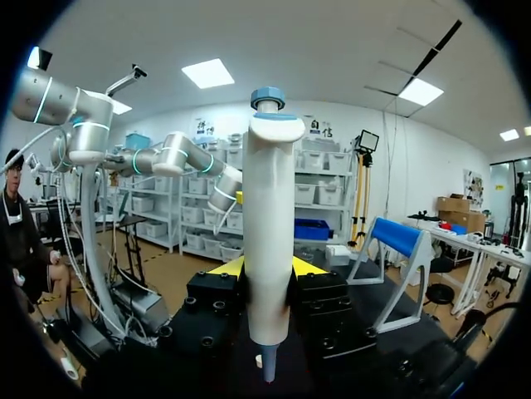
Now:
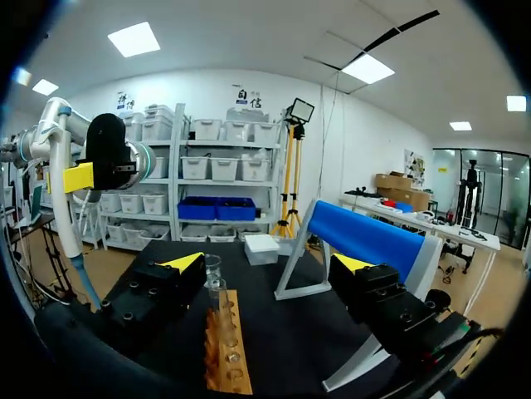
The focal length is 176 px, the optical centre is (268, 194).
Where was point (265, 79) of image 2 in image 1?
[333, 109]
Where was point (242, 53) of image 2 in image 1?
[310, 86]
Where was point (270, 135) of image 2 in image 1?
[343, 164]
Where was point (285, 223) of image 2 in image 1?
[354, 243]
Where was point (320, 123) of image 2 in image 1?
[385, 148]
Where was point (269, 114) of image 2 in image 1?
[339, 143]
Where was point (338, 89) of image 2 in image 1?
[397, 113]
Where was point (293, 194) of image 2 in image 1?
[362, 218]
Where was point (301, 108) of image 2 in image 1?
[368, 139]
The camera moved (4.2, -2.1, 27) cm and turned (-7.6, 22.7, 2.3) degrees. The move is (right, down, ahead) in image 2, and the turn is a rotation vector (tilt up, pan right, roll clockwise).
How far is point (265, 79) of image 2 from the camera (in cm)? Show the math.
Match in image 1: (333, 109)
Lens distortion: too large to triangulate
Depth by eye ≈ 223.9 cm
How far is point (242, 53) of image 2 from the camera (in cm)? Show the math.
Match in image 1: (310, 86)
Lens distortion: too large to triangulate
Depth by eye ≈ 172.4 cm
